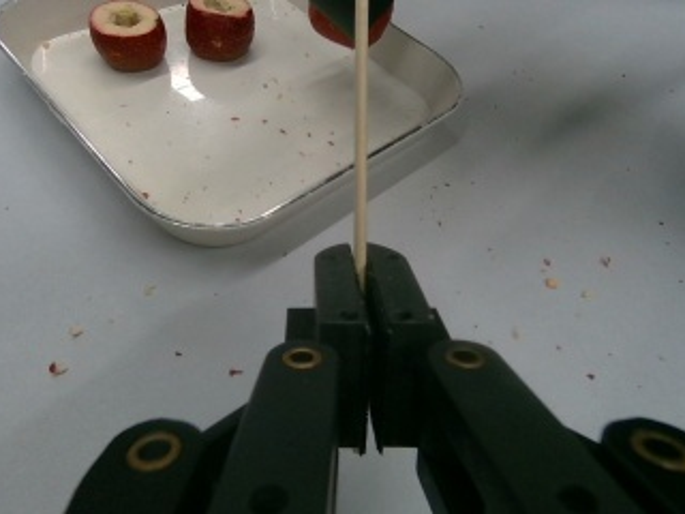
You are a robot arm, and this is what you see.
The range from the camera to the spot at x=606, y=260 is 18cm.
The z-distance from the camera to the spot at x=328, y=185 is 15cm.
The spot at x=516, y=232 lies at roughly 18cm from the camera.
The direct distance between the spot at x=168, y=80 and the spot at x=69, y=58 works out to 4cm.
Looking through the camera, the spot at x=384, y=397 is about 8cm away.
